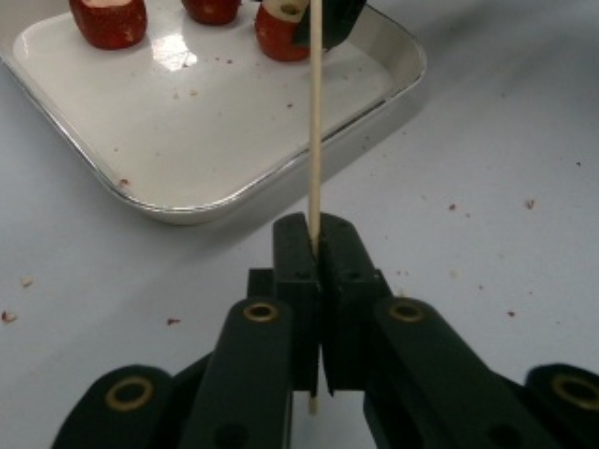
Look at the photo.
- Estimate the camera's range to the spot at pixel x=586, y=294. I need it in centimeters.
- The spot at pixel x=586, y=294 sits about 15.0 cm away.
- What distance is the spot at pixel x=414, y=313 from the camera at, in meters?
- Approximately 0.070 m.
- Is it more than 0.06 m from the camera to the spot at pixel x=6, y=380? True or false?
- true
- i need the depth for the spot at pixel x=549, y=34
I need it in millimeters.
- Approximately 245 mm.
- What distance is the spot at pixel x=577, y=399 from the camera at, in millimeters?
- Close to 57 mm.
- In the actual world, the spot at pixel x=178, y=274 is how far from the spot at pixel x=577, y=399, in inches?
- About 4.1 in apart.
